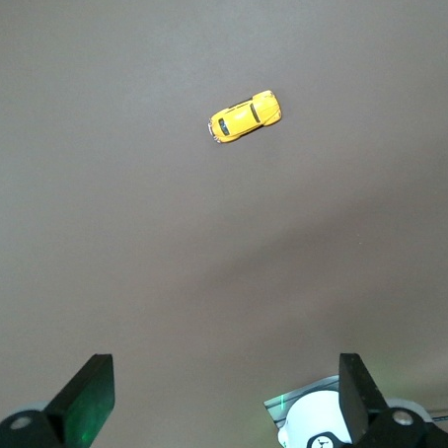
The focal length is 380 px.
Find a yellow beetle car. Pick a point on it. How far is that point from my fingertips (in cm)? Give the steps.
Where the fingertips would meet: pixel (227, 360), depth ~ 16.4 cm
Yellow beetle car: pixel (259, 112), depth ~ 56.2 cm
Forward = object depth - fingertip depth = 56.2 - 16.4 = 39.8 cm
Right of the fingertips ~ 2.1 cm
Down from the fingertips ~ -21.4 cm
Distance = sqrt(forward**2 + right**2 + down**2) = sqrt(39.8**2 + 2.1**2 + (-21.4)**2) = 45.2 cm
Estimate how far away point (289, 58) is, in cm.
56.3
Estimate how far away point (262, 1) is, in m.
0.542
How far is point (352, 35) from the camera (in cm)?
55.5
